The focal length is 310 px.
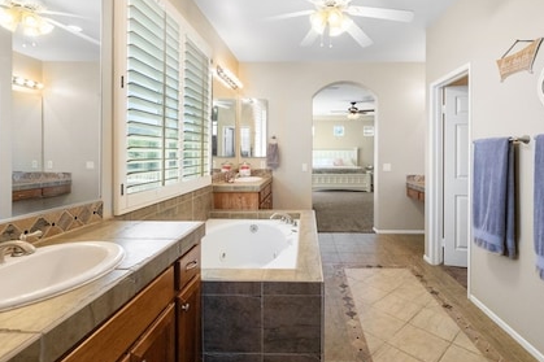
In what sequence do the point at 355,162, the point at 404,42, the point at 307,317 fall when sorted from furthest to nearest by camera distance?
the point at 355,162
the point at 404,42
the point at 307,317

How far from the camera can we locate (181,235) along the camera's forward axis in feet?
4.94

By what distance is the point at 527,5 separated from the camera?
1732 millimetres

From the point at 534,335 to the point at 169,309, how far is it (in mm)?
2169

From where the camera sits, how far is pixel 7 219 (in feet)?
4.18

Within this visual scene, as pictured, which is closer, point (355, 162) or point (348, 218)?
point (348, 218)

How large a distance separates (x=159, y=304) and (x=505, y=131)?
2.37 m

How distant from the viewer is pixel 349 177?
9.67 meters

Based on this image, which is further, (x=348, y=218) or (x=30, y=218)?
(x=348, y=218)

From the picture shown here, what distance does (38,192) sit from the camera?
55.9 inches

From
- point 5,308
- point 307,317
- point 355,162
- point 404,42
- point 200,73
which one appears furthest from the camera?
point 355,162

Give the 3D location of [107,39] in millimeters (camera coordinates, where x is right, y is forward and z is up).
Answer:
(-863, 1668, 760)

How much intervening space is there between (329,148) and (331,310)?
28.3 feet

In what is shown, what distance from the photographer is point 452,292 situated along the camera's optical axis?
8.86ft

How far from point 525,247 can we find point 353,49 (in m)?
2.99

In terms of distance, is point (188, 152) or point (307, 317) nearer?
point (307, 317)

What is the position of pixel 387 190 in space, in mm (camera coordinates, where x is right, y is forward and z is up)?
(1755, 4458, -122)

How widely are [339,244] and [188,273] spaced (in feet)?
9.59

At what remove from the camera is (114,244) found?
1.33 metres

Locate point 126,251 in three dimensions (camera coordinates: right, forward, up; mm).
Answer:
(-558, 1289, -267)

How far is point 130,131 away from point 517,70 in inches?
98.3

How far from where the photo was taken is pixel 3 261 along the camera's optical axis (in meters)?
1.16

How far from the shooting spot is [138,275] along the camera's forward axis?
1.12 m
